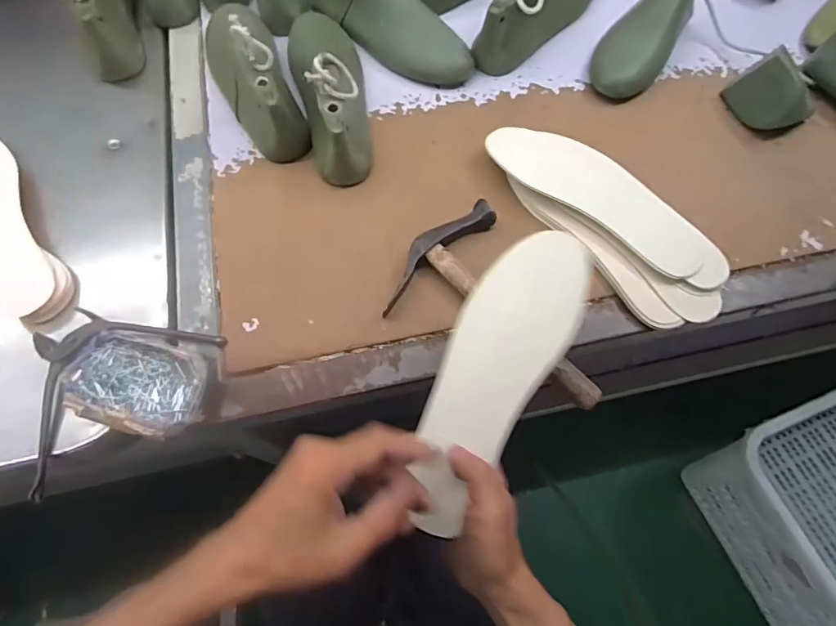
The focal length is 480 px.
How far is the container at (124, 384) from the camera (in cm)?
44.2
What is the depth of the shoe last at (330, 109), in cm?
54.5
